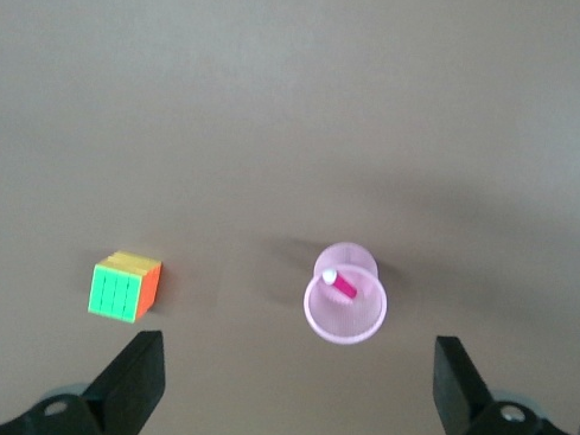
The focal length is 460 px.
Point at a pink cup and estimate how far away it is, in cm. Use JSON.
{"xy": [342, 320], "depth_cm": 54.4}
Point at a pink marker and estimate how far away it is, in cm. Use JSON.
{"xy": [331, 276], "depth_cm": 47.6}
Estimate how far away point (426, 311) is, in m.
0.60
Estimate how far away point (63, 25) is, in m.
0.56
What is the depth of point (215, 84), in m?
0.56
